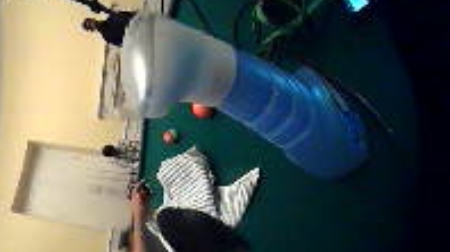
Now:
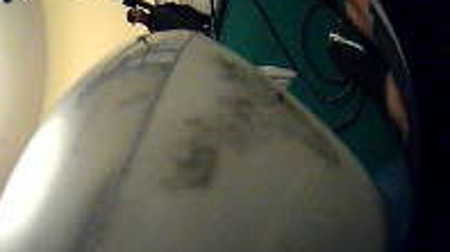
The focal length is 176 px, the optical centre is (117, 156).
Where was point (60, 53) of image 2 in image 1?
[15, 61]
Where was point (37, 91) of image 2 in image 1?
out of view
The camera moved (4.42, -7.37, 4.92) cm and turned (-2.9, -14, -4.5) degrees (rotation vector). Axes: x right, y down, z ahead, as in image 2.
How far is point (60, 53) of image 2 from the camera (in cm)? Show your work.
Match in image 1: (15, 61)
Lens distortion: too large to triangulate
Depth ≈ 337.2 cm
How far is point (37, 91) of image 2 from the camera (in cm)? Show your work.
Match in image 1: out of view, so can't triangulate
Depth ≈ 358.8 cm
